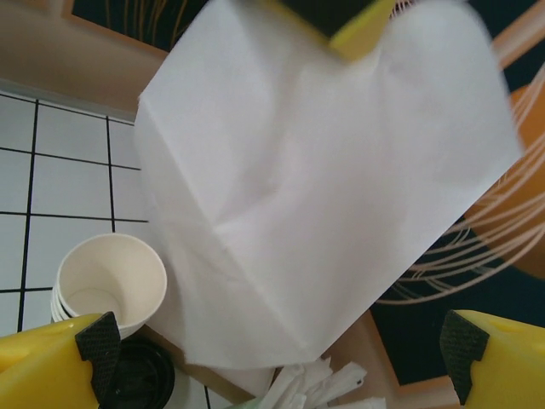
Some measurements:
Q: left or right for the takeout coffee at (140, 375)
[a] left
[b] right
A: [a]
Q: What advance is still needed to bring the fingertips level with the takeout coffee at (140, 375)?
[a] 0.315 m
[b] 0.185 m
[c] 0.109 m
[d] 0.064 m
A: [b]
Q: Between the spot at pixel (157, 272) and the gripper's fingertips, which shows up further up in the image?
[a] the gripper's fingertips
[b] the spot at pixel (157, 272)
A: [b]
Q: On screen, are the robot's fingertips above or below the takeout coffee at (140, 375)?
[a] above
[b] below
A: [a]
